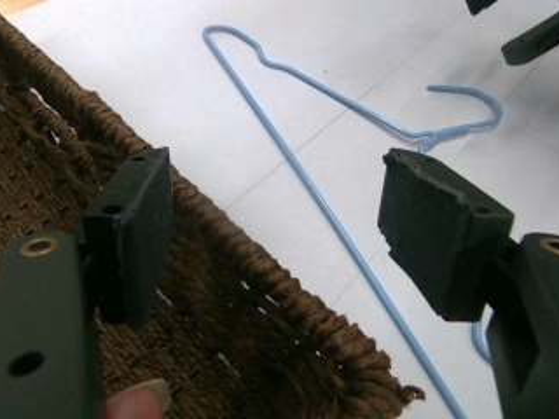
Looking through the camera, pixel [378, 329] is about 9 inches away.
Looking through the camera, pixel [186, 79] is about 12 inches away.
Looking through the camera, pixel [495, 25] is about 16 inches away.
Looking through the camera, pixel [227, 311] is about 6 inches away.
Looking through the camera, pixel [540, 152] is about 13 inches away.
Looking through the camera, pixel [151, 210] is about 4 inches away.
